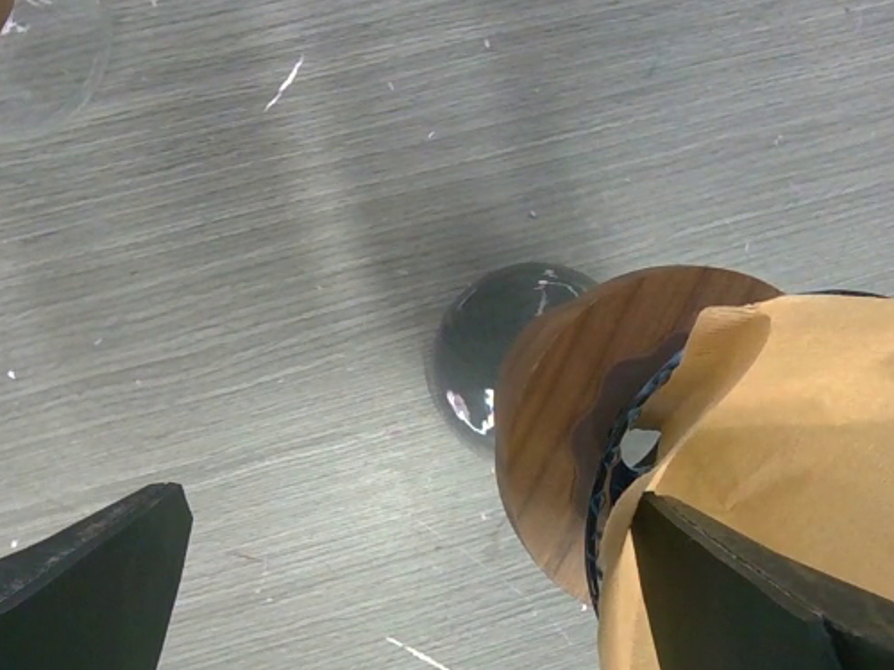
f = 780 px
In camera coordinates, the brown paper coffee filter at [826, 454] has a depth of 15.6 cm.
To line up with the brown paper coffee filter at [826, 454], the gripper must shift right.
